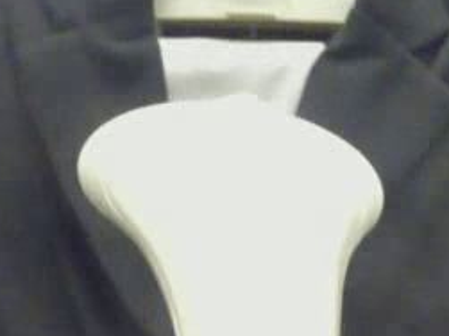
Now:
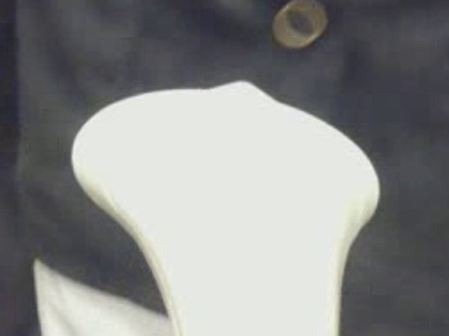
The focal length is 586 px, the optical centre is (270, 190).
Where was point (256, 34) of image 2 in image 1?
out of view
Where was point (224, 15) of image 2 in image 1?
out of view
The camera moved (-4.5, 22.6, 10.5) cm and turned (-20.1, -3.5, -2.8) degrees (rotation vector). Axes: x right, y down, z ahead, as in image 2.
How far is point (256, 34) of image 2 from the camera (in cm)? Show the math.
Match in image 1: out of view, so can't triangulate
Estimated depth: about 26.5 cm
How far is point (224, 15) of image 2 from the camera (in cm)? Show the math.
Match in image 1: out of view, so can't triangulate
Estimated depth: about 26.4 cm
